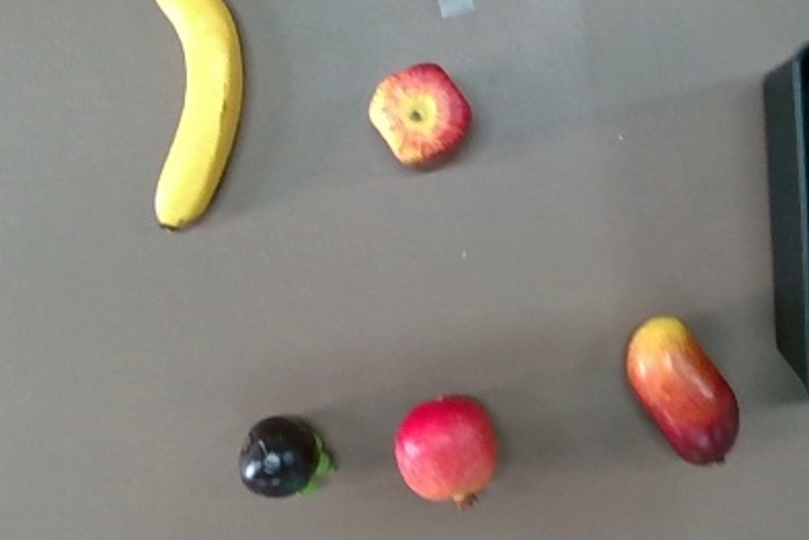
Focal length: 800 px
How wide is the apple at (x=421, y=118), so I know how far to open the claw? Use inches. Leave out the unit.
2.3
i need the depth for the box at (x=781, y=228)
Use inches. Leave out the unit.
22.6
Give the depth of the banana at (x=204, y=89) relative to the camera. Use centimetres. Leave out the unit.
55.3
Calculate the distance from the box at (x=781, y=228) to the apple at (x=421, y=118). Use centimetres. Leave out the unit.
26.8
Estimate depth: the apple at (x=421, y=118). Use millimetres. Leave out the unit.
535
